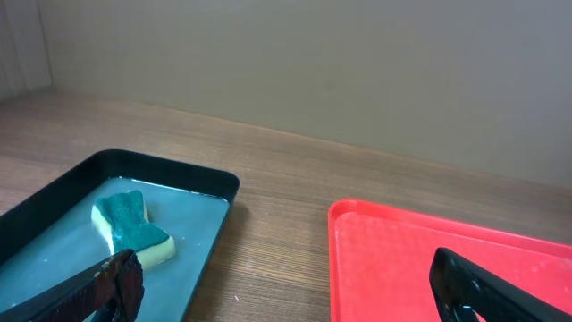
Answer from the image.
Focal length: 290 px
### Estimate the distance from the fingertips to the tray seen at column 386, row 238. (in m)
Approximately 0.323 m

